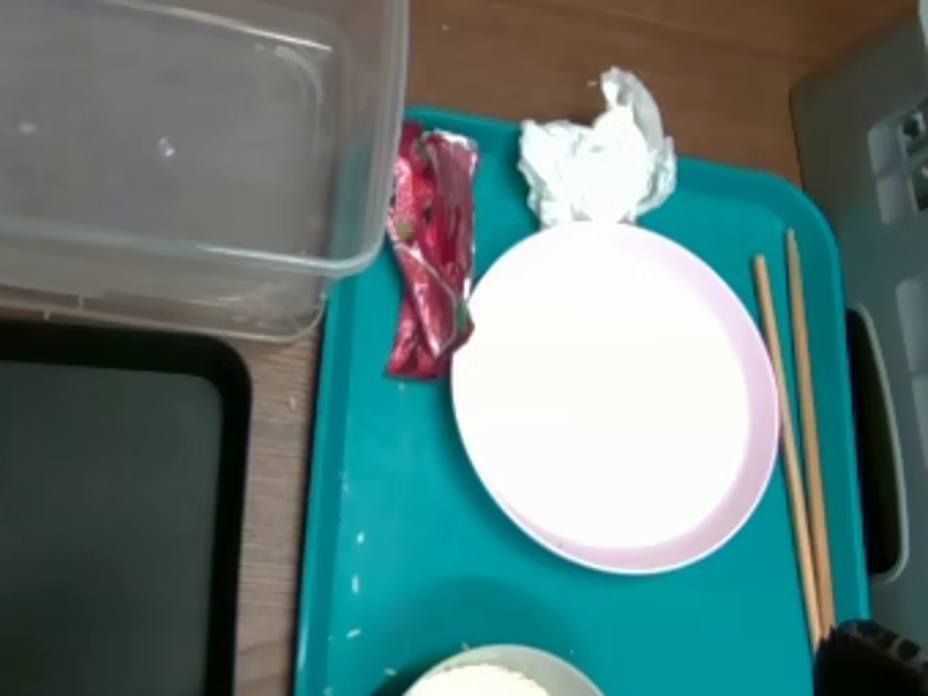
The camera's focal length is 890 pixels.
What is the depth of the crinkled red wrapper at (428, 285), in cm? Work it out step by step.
Physical span ≈ 12.9 cm
Opposite edges: (424, 378), (436, 133)
Span in pixels = √((436 - 424)² + (378 - 133)²) = 245 px
Depth = focal length × physical span / span in pixels = 890 × 12.9 / 245 = 46.9 cm
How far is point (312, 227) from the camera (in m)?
0.462
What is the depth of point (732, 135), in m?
0.555
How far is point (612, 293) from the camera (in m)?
0.490
